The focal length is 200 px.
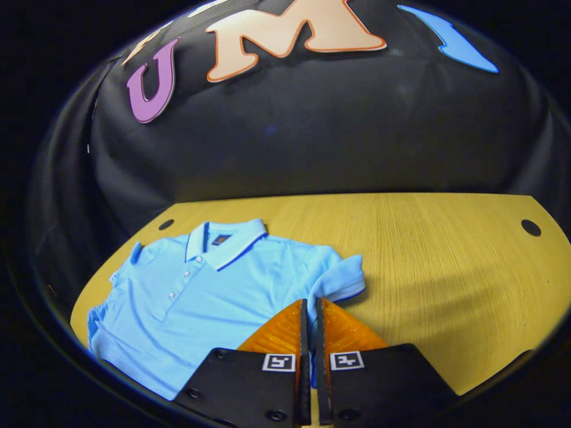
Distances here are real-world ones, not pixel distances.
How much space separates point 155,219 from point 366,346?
69.8 centimetres

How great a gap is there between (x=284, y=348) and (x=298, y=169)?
1.230 ft

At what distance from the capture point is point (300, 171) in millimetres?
399

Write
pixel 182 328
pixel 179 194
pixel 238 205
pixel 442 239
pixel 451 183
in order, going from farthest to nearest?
pixel 179 194 → pixel 238 205 → pixel 451 183 → pixel 442 239 → pixel 182 328

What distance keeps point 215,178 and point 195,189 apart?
0.097 meters

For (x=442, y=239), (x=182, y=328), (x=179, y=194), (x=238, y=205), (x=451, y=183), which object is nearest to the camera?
(x=182, y=328)

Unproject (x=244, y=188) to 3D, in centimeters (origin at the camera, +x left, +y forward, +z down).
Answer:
(10.4, 47.1, -7.4)

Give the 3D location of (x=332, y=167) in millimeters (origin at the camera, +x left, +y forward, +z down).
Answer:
(-95, 372, -108)

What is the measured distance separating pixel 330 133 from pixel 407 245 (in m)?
0.262

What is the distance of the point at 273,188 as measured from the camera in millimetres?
449

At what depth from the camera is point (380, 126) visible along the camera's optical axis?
28.5cm

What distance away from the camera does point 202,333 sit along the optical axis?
16.7 centimetres

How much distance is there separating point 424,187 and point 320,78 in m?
0.333

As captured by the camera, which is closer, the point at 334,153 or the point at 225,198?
the point at 334,153

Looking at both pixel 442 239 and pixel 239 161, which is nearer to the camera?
pixel 442 239

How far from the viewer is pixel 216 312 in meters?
0.197

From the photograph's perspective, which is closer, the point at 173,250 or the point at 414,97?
the point at 414,97

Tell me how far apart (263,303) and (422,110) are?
434mm

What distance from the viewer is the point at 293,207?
0.404m

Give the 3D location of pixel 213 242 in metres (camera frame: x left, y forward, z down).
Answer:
(0.144, 0.353, 0.063)

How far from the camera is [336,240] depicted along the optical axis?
0.923 ft

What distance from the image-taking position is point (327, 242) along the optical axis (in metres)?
0.282

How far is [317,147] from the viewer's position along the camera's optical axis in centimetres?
35.2
